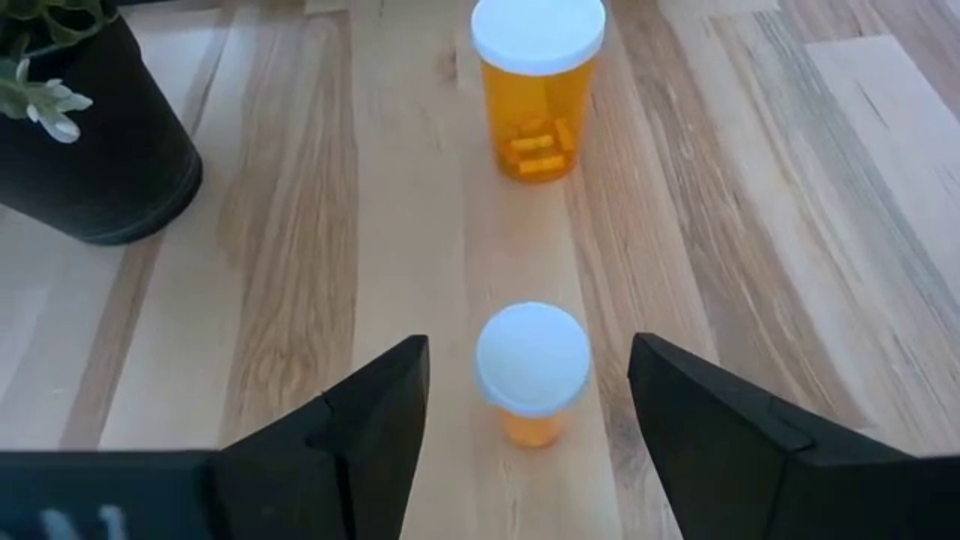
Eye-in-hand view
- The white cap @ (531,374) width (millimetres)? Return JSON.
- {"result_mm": 26}
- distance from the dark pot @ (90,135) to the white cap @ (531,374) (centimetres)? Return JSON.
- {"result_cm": 17.5}
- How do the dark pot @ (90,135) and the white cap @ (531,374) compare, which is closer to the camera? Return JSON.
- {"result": "white cap"}
